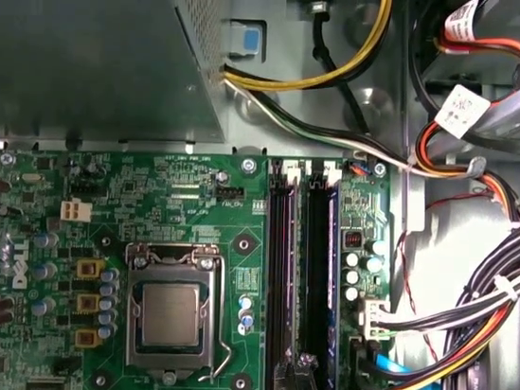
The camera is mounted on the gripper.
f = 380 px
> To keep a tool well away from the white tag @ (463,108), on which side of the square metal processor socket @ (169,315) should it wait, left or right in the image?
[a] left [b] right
a
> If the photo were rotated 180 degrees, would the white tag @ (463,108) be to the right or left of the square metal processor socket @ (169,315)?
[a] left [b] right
a
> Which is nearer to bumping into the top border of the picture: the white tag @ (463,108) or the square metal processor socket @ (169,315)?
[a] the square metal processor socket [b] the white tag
b
